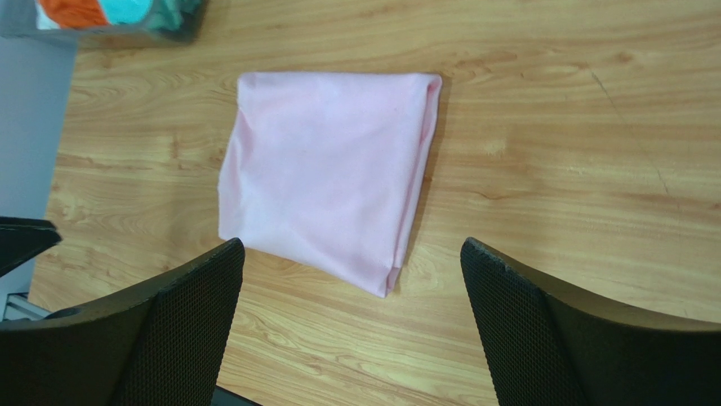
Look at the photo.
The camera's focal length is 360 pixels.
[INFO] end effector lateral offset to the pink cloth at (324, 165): left 31mm
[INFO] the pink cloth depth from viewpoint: 361mm
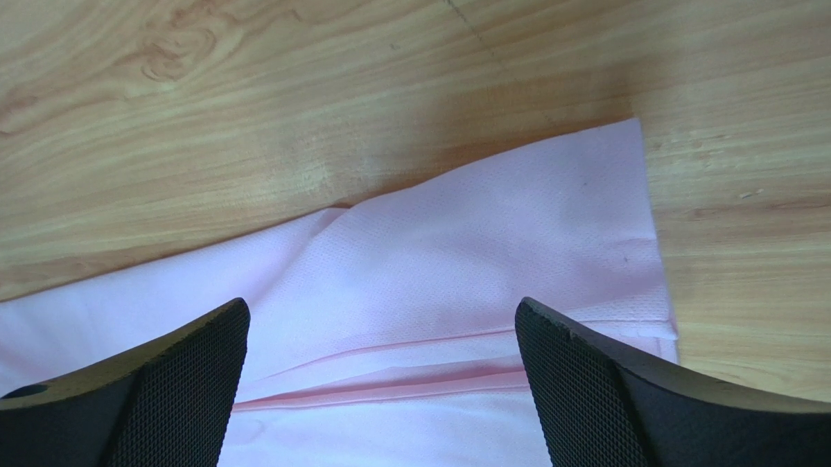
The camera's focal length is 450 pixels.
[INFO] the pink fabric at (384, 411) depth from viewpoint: 260mm
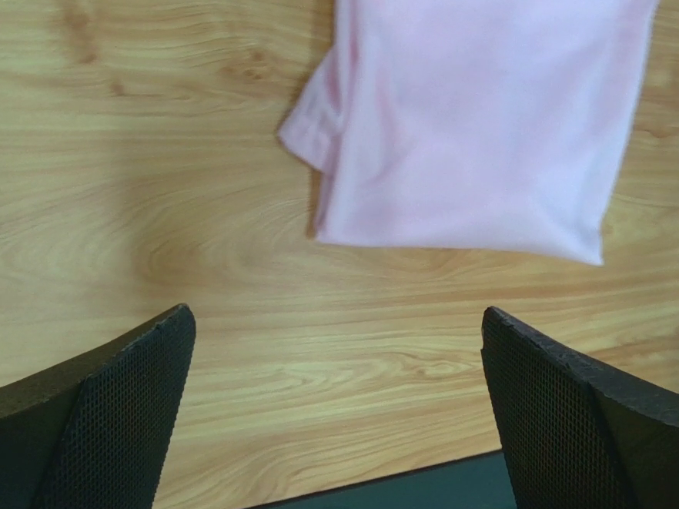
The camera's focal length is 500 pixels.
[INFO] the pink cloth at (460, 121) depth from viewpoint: 306mm
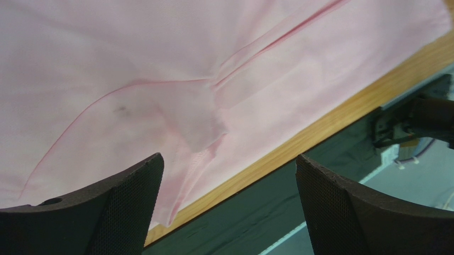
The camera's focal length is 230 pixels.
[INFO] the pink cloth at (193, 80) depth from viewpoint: 214mm
